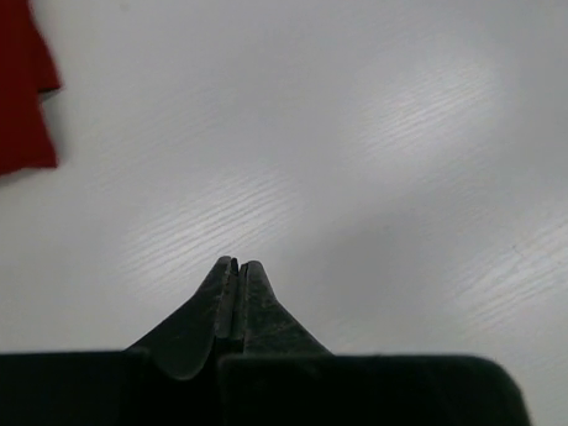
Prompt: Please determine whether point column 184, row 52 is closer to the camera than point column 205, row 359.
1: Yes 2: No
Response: 2

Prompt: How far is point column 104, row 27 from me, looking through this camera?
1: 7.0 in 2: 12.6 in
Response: 2

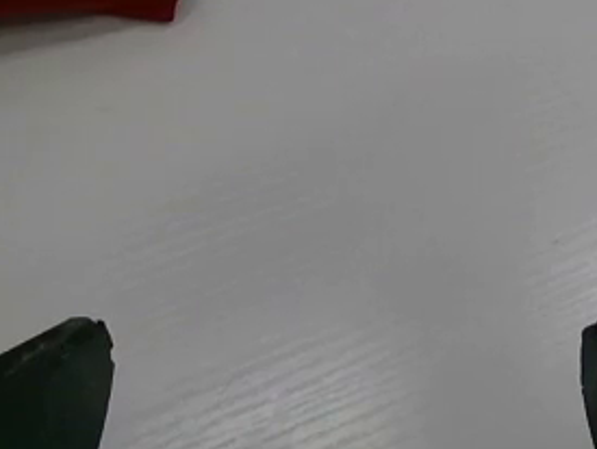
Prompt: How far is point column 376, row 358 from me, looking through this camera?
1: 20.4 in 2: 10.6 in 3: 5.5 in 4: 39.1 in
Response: 2

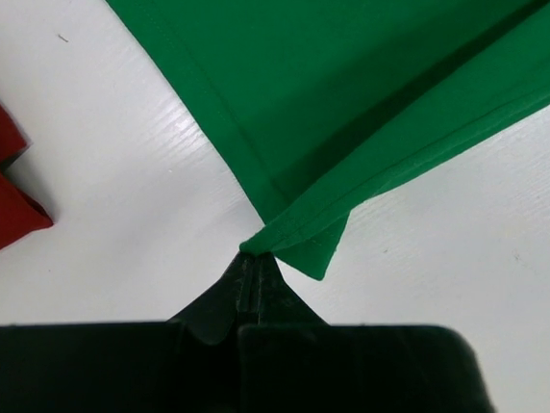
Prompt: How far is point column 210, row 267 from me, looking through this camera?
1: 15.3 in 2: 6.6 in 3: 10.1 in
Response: 3

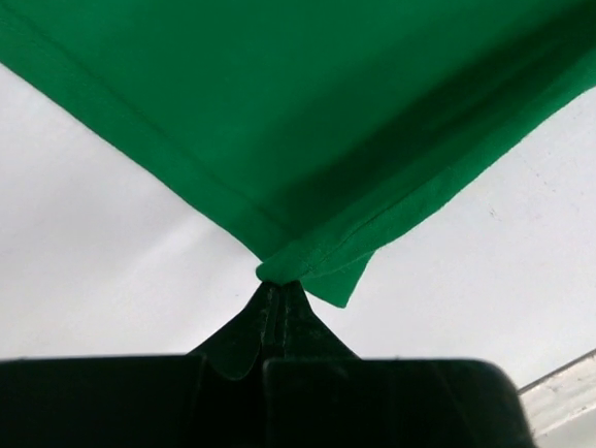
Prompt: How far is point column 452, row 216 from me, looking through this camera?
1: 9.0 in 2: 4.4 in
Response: 1

